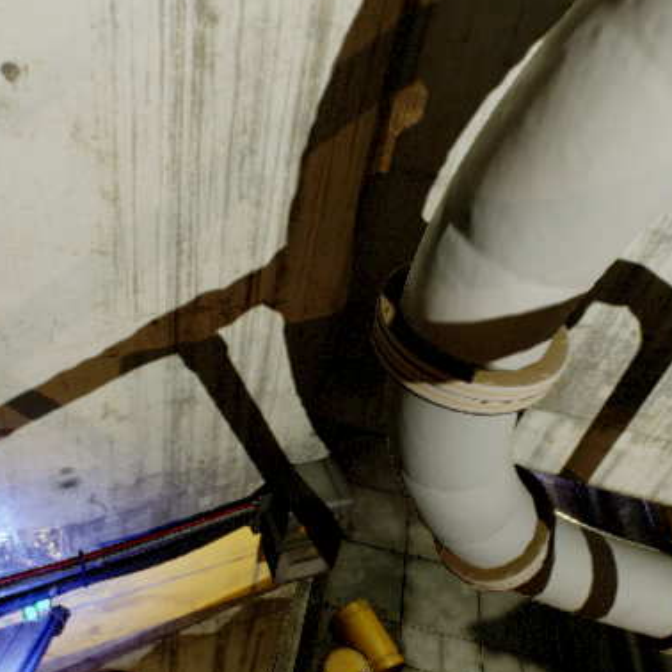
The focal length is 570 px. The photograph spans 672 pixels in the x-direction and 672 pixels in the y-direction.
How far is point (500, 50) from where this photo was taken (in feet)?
7.44

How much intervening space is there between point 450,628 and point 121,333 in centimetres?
982

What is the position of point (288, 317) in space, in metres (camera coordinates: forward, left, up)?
(2.87, 0.23, 0.08)

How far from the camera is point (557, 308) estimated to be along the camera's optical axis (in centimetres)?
155

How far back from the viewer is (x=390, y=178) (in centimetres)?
260

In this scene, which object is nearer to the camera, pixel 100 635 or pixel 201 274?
pixel 201 274

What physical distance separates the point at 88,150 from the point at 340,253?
118 cm

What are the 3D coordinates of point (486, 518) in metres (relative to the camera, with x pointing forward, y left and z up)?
(2.34, -0.64, -0.78)

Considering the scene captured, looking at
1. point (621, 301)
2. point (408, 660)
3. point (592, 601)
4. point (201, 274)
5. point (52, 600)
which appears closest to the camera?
point (201, 274)

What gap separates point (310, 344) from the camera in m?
3.05

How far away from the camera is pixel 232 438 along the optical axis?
322 centimetres

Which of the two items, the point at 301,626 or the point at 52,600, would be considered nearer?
the point at 52,600

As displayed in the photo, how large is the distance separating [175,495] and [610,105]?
2.94m

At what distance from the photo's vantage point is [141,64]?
194cm

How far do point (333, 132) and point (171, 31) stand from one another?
0.72 metres

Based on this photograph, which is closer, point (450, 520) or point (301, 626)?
point (450, 520)

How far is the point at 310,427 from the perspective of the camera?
3471mm

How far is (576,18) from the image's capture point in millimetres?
1286

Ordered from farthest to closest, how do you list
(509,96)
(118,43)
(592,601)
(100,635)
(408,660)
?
(408,660), (100,635), (592,601), (118,43), (509,96)

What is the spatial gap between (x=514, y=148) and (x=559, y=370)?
715mm

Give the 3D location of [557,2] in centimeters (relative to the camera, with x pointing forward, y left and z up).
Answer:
(216, -82, 122)

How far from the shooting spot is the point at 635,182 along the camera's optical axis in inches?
50.4

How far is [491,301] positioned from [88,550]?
285cm
